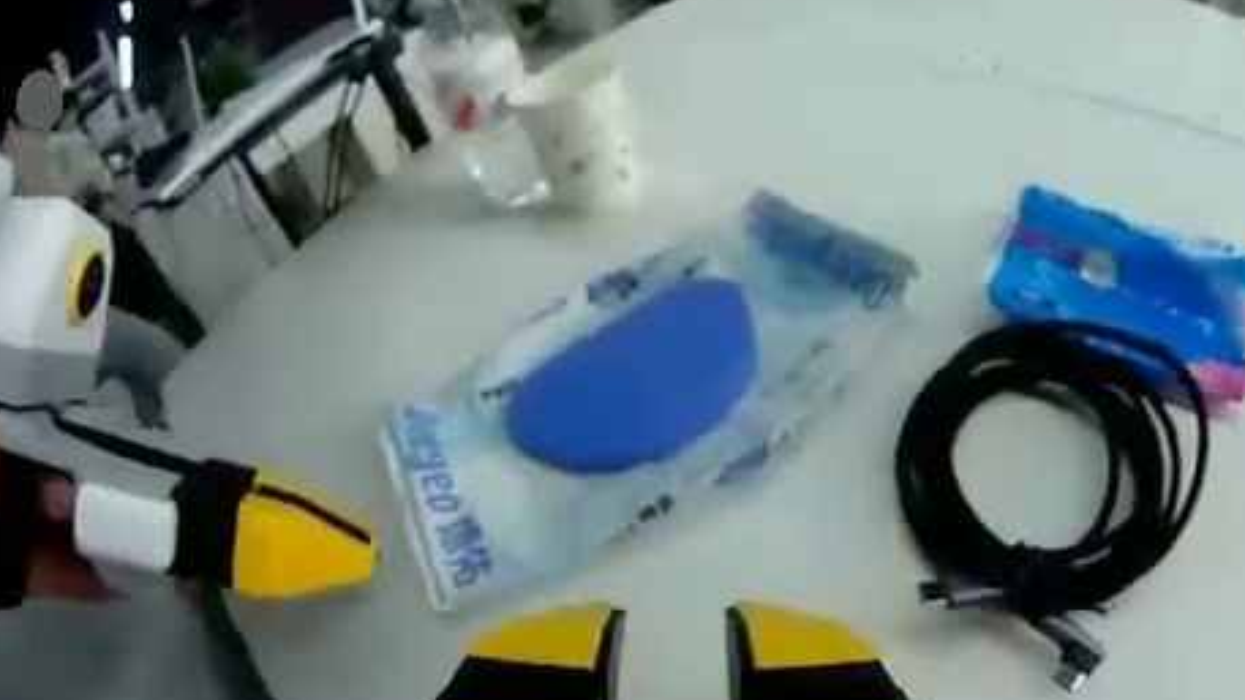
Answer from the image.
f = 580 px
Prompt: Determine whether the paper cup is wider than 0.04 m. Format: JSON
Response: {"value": true}

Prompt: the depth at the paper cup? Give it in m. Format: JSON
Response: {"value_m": 0.293}

